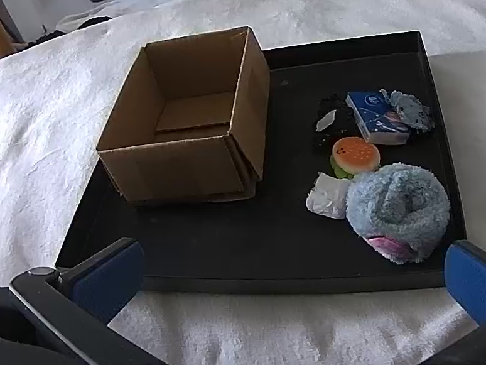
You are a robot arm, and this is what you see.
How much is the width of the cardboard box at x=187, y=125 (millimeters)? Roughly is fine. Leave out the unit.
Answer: 166
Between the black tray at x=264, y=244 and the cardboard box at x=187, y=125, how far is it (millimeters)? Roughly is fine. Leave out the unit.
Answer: 194
